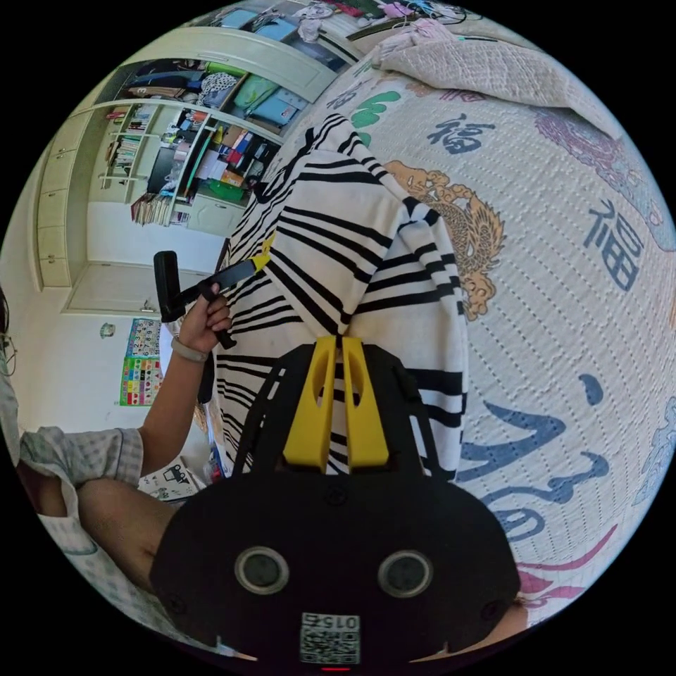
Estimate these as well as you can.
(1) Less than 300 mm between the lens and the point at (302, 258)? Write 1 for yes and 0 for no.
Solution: 1
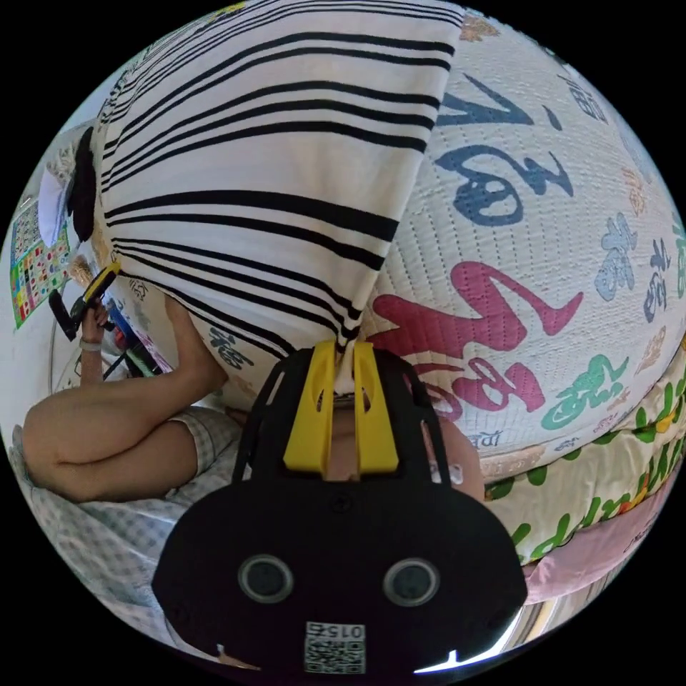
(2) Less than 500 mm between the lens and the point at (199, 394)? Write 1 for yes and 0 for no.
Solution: 1
